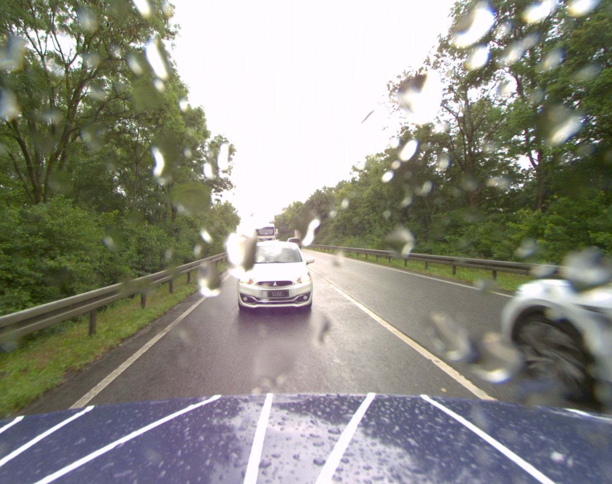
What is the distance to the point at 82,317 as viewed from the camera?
4103mm

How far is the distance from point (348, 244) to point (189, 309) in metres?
25.9

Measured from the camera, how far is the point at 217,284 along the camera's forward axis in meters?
11.2

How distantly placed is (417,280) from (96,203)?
16.4 meters

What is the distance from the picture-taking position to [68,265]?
5.76 meters

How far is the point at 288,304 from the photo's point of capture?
21.1ft

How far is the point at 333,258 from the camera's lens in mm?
24373

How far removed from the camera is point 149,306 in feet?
24.8

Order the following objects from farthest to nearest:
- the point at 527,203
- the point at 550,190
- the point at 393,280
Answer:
the point at 527,203 → the point at 550,190 → the point at 393,280

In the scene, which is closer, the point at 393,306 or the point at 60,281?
the point at 60,281

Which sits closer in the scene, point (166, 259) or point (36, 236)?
point (36, 236)

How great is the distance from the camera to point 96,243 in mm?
7983

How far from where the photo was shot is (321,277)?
1313 cm

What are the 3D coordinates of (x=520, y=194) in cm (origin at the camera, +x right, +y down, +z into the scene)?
(1356, -306, 2113)

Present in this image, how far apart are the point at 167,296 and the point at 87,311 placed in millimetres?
4787

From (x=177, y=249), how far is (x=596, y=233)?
15204mm

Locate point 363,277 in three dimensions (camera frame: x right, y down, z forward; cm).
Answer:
(232, 149, 1305)

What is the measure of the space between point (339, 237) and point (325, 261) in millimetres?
19116

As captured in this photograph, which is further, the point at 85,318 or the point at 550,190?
the point at 550,190

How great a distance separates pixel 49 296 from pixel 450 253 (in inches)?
620

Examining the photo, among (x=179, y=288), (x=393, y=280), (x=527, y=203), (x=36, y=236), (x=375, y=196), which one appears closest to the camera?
(x=36, y=236)

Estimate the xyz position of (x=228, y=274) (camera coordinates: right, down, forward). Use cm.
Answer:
(-380, 159, 1421)

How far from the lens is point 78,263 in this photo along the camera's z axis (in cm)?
613
